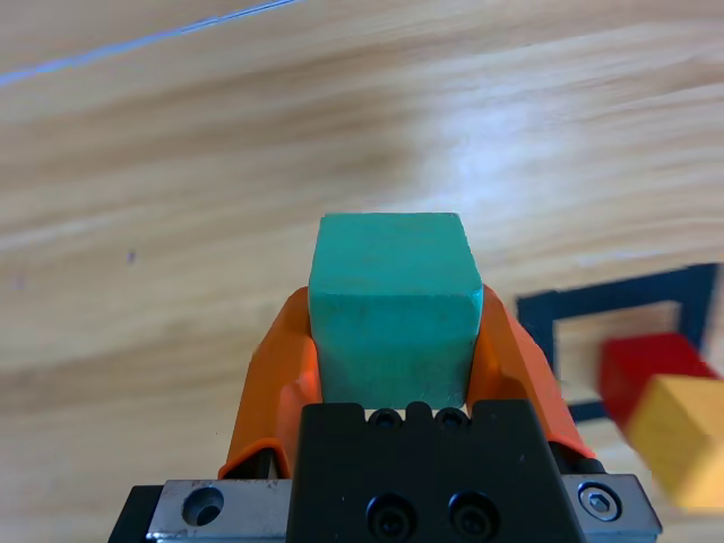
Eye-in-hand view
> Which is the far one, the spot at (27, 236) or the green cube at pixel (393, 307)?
the spot at (27, 236)
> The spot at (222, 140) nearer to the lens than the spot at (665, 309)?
yes
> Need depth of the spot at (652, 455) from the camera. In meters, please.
0.206 m
